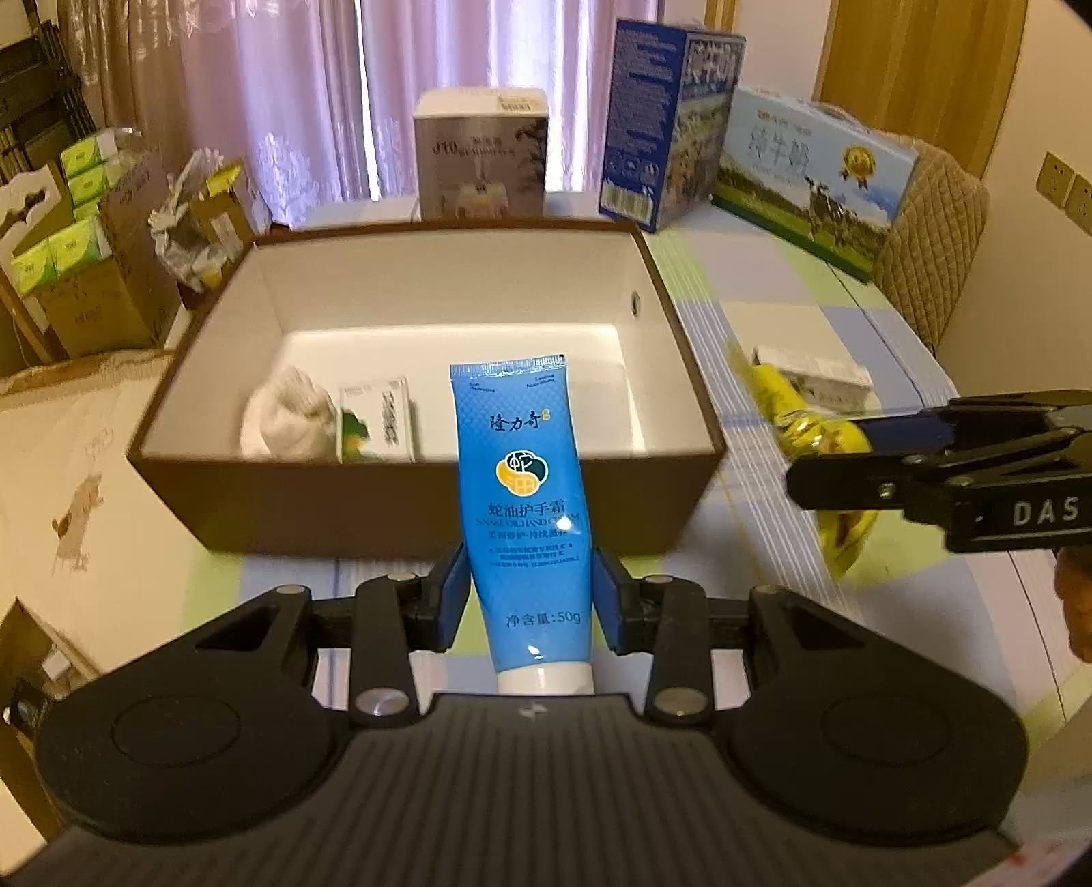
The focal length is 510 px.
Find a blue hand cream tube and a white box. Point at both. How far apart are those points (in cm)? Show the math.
Blue hand cream tube: at (521, 505), depth: about 16.0 cm
White box: at (481, 154), depth: about 45.0 cm
Difference in the image plane: about 30.1 cm
Depth difference = 45.0 - 16.0 = 29.0 cm
Distance = sqrt(difference in the image plane^2 + depth difference^2) = sqrt(30.1^2 + 29.0^2) = 41.8 cm
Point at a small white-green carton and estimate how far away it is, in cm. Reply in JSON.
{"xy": [379, 420], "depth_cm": 36.0}
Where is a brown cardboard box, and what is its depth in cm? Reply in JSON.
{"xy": [424, 505], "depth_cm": 26.5}
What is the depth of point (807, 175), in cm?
56.2
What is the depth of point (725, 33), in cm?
47.0
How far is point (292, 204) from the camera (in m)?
1.412
